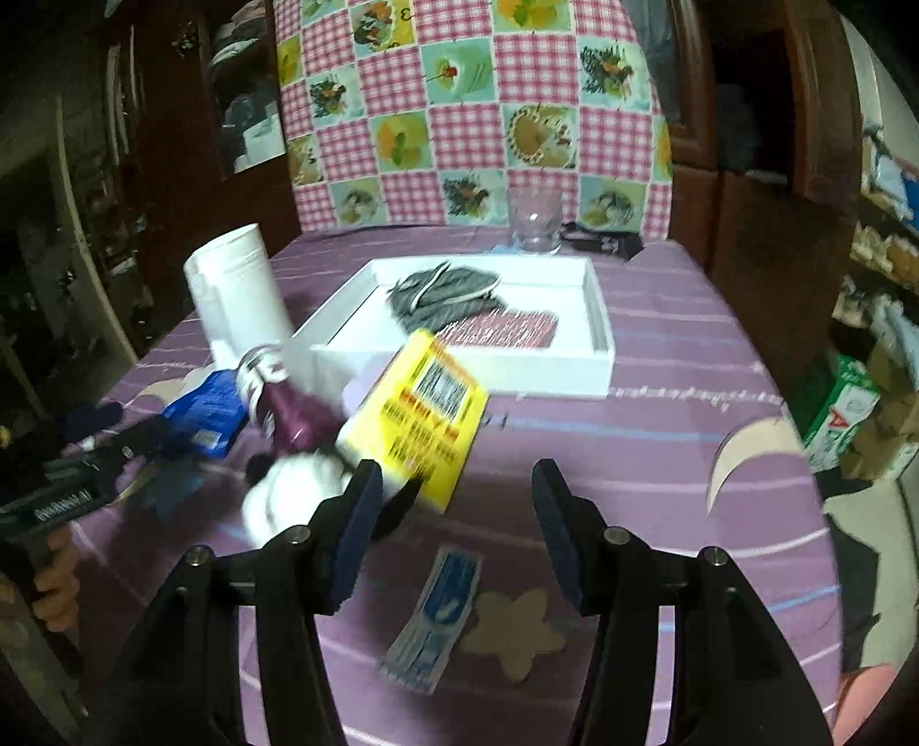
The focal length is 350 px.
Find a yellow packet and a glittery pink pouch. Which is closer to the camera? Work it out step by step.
Yellow packet: at (419, 418), depth ≈ 20.2 cm
Glittery pink pouch: at (531, 330), depth ≈ 29.0 cm
Compare the depths: 20.2 < 29.0
Answer: yellow packet
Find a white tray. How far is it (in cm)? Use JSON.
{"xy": [352, 330], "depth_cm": 37.0}
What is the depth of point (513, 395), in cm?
26.5
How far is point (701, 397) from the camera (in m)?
0.23
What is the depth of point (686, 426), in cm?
21.6
